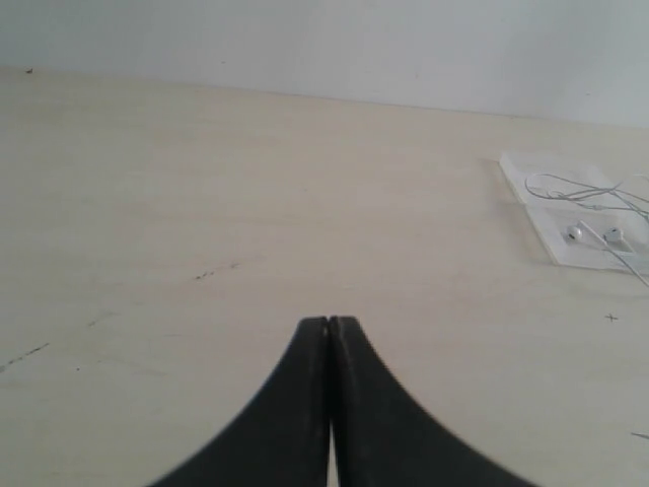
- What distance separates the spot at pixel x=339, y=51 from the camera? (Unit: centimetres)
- That's 63.5 centimetres.
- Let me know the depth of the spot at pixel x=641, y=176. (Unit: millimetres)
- It's about 605 millimetres away.
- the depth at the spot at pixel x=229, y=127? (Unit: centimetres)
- Somewhere near 56.8 centimetres.
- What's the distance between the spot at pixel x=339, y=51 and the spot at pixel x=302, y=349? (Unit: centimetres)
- That's roughly 58.9 centimetres.
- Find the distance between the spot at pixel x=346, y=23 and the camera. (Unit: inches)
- The depth is 24.2 inches.
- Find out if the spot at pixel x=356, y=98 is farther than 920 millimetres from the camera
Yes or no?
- No.
